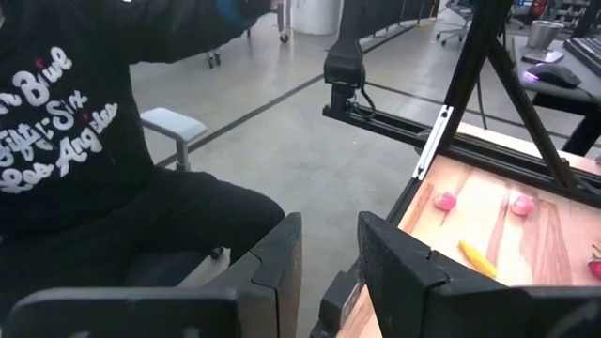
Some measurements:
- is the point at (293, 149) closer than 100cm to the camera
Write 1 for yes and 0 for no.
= 0
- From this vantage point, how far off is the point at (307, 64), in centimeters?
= 353.1
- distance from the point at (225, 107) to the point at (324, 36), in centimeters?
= 254.3
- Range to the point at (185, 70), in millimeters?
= 3232
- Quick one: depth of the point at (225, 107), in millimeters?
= 2610
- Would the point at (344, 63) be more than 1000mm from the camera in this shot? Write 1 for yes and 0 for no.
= 0
